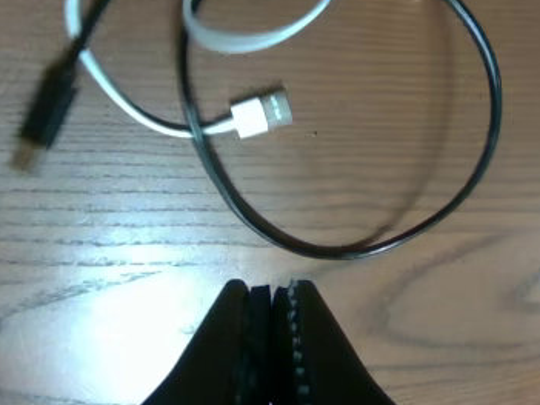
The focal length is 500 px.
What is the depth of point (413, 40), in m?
0.246
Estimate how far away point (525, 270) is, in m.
0.304
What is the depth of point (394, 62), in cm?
24.5
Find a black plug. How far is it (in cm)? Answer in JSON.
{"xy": [50, 105], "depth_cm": 20.3}
